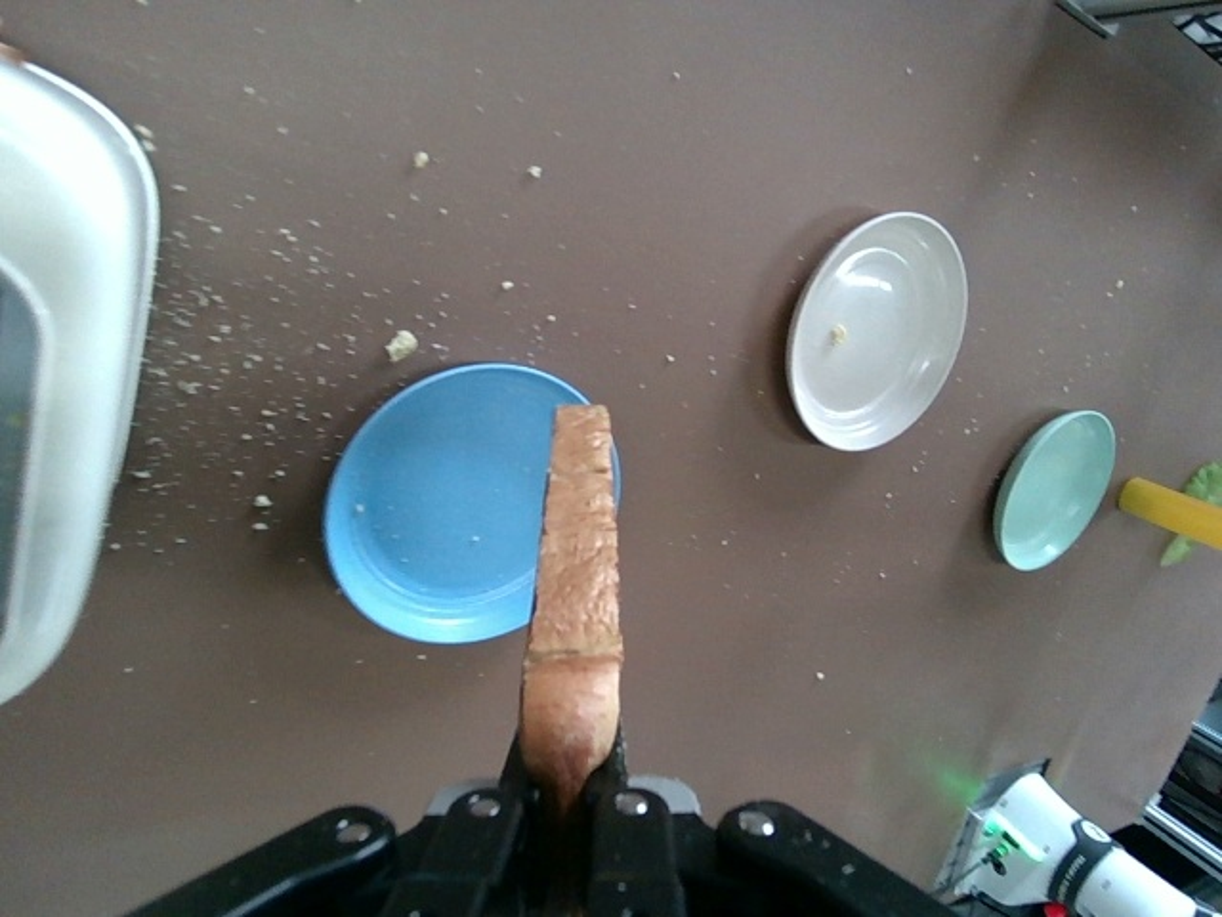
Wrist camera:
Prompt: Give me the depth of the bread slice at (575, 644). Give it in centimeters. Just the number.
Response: 14

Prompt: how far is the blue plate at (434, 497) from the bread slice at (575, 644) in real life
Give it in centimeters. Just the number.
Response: 36

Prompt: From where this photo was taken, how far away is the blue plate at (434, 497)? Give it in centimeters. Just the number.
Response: 48

